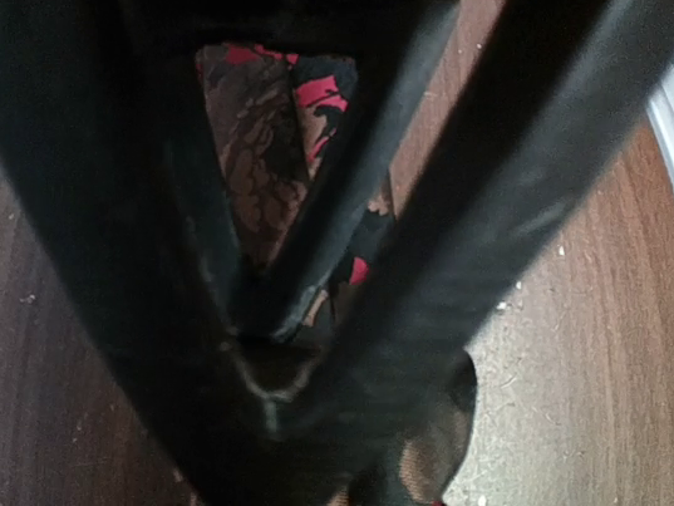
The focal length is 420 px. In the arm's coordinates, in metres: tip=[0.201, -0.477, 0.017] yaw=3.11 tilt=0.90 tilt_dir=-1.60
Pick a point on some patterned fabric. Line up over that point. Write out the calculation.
Patterned fabric: pixel (265, 142)
Spot straight below the gripper: (311, 436)
Error right in the picture: about -0.015 m
Error up in the picture: about 0.085 m
Picture right, in the arm's axes = (cos(yaw), sin(yaw)) = (cos(3.11), sin(3.11)) = (-1.000, 0.032)
Picture up, in the arm's axes = (-sin(yaw), cos(yaw)) = (-0.032, -1.000)
Move = error right * picture right + error up * picture up = -0.015 * (-1.000, 0.032) + 0.085 * (-0.032, -1.000) = (0.012, -0.085) m
Target = tip + move = (0.201, -0.477) + (0.012, -0.085) = (0.213, -0.562) m
Length of the move = sqrt(0.012^2 + (-0.085)^2) = 0.086 m
Lined up to begin with (within 0.02 m)? 0.086 >= 0.02, so no
